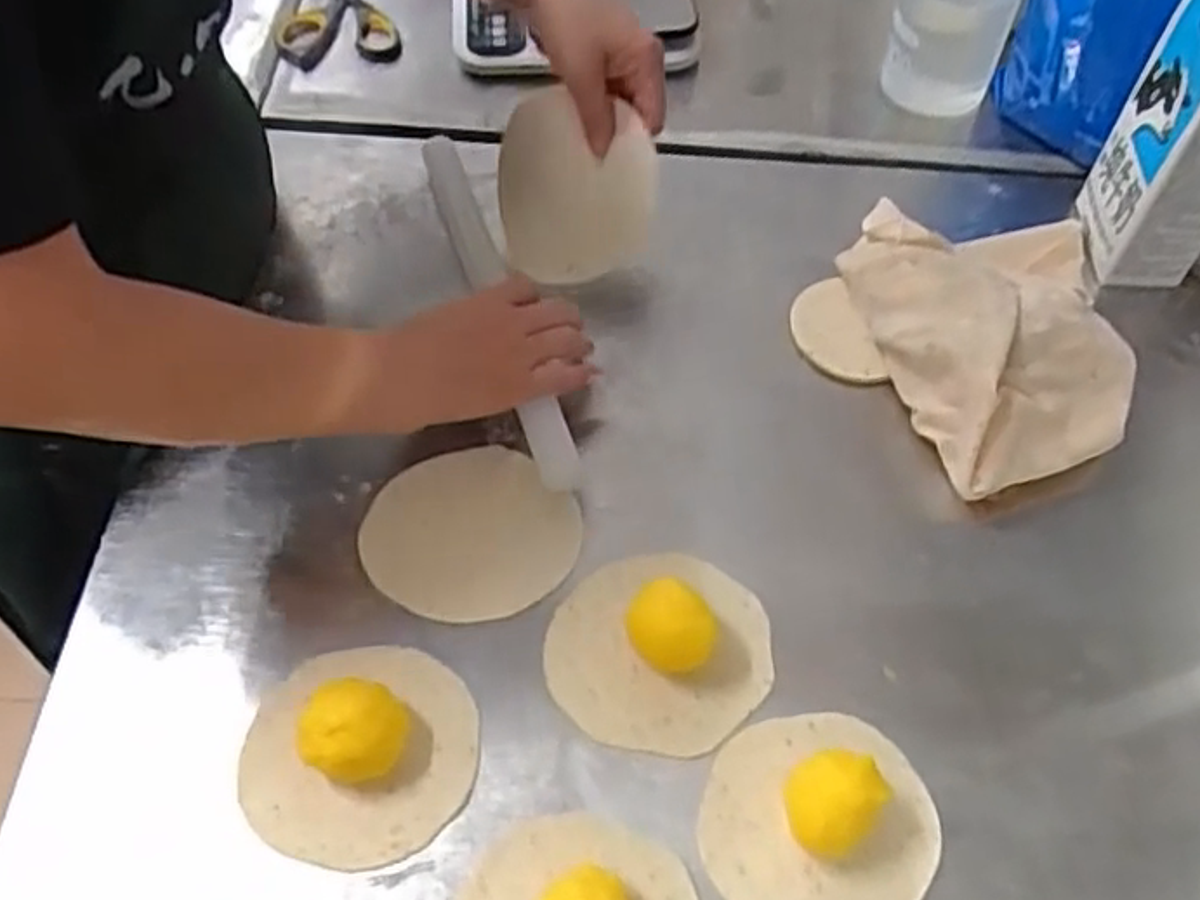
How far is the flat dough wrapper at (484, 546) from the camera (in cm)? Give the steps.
Endpoints: (357, 535), (584, 535)
True span ≈ 14.0 cm
Span in the image = 584 − 357 = 227 px
Focal length ≈ 1010 px
Distance from the camera = focal length × true span ÷ span in the image = 1010 × 14.0 ÷ 227 = 62.3 cm
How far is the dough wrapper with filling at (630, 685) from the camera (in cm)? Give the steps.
Endpoints: (542, 655), (772, 655)
True span ≈ 13.1 cm
Span in the image = 772 − 542 = 230 px
Distance from the camera = focal length × true span ÷ span in the image = 1010 × 13.1 ÷ 230 = 57.5 cm
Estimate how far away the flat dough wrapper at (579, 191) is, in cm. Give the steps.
Endpoints: (562, 86), (562, 287)
True span ≈ 14.4 cm
Span in the image = 287 − 86 = 201 px
Distance from the camera = focal length × true span ÷ span in the image = 1010 × 14.4 ÷ 201 = 72.4 cm
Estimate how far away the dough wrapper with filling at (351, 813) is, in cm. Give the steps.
Endpoints: (238, 758), (479, 758)
True span ≈ 12.8 cm
Span in the image = 479 − 238 = 241 px
Distance from the camera = focal length × true span ÷ span in the image = 1010 × 12.8 ÷ 241 = 53.6 cm
